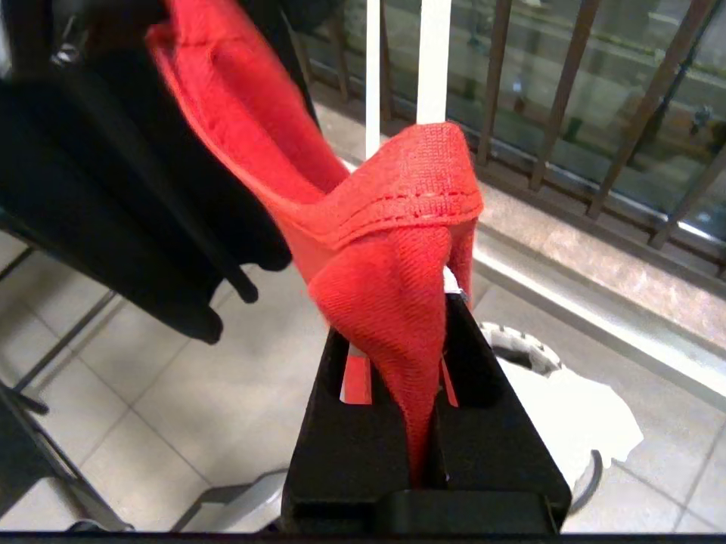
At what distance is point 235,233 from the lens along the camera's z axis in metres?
0.713

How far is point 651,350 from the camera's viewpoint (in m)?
1.096

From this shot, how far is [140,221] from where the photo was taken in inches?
23.89

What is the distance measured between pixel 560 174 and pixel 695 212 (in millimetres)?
251

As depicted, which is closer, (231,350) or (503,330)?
(503,330)

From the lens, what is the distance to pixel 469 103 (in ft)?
3.401

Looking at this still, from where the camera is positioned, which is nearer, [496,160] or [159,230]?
[159,230]

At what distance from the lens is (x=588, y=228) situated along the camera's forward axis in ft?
3.355

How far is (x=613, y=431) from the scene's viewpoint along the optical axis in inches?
31.15

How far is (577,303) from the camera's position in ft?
3.763

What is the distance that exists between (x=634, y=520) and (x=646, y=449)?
0.506 feet

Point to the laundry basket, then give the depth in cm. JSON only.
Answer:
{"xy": [516, 344], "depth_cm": 91.1}

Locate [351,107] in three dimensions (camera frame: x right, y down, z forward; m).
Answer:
(-0.031, -0.441, 1.312)

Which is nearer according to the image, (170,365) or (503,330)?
(503,330)

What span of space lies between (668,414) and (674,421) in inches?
0.73

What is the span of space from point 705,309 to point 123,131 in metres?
1.025

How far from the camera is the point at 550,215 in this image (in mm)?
1068

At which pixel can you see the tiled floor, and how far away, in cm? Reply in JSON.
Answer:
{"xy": [184, 392], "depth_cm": 130.8}

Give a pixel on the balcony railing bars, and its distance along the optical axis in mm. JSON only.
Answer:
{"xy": [558, 112], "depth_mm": 900}

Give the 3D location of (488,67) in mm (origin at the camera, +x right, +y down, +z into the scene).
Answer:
(236, -384, 922)
